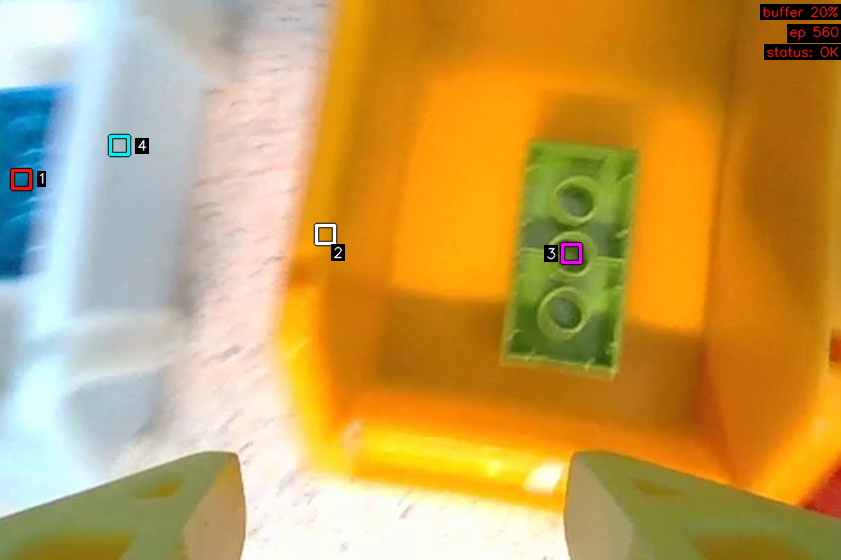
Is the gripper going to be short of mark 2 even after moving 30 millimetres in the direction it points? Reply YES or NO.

YES

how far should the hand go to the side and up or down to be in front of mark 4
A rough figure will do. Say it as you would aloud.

Left: seventy-one millimetres, up: eleven millimetres

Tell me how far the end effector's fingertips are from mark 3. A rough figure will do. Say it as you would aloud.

One hundred twenty-three millimetres

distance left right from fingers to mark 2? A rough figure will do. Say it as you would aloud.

Left: seventeen millimetres

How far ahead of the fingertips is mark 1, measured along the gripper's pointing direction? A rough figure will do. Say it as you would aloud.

One hundred forty-three millimetres

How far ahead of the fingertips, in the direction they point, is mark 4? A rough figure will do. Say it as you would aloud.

One hundred two millimetres

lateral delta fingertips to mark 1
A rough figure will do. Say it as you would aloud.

Left: one hundred twenty-three millimetres

